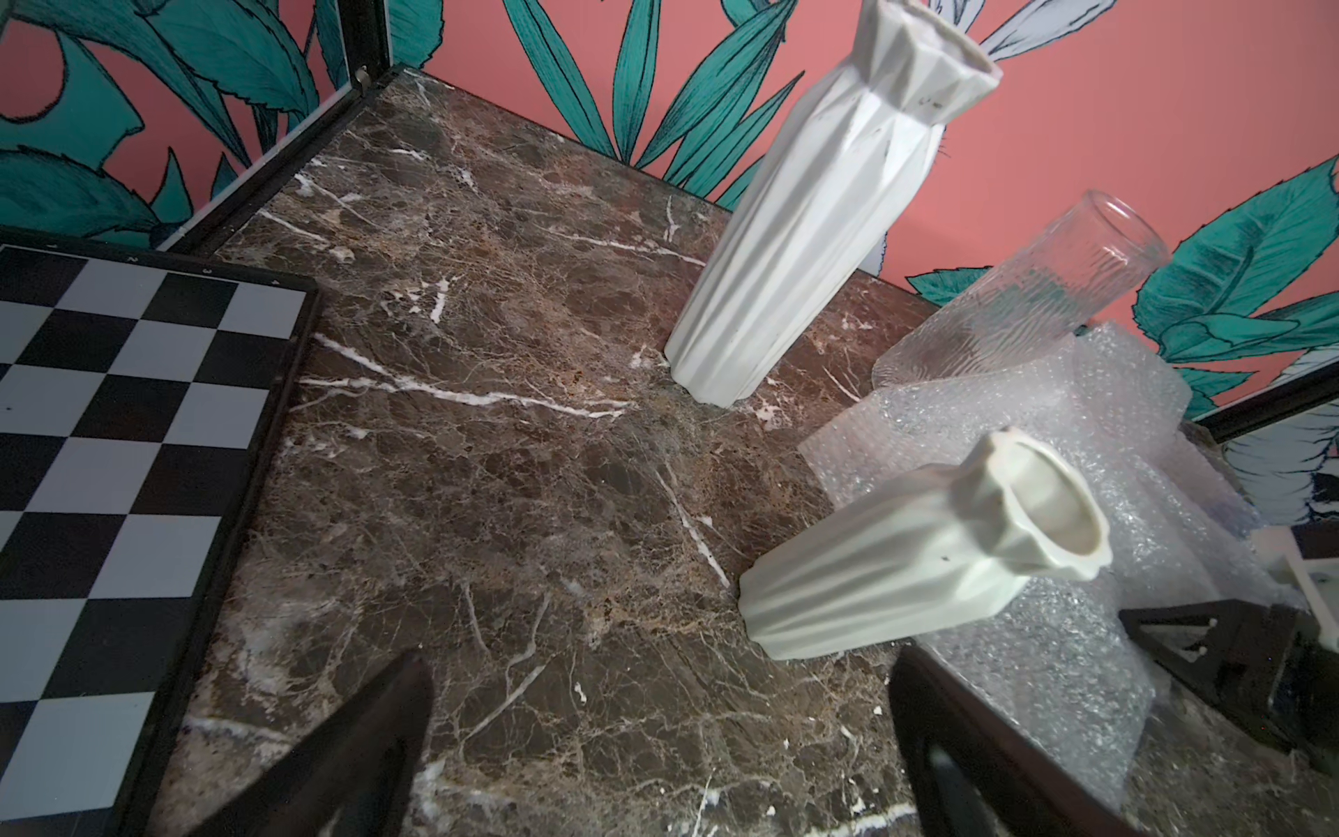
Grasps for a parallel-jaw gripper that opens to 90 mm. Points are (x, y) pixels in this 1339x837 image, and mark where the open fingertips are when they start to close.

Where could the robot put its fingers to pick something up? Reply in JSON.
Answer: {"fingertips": [[918, 439], [1031, 631]]}

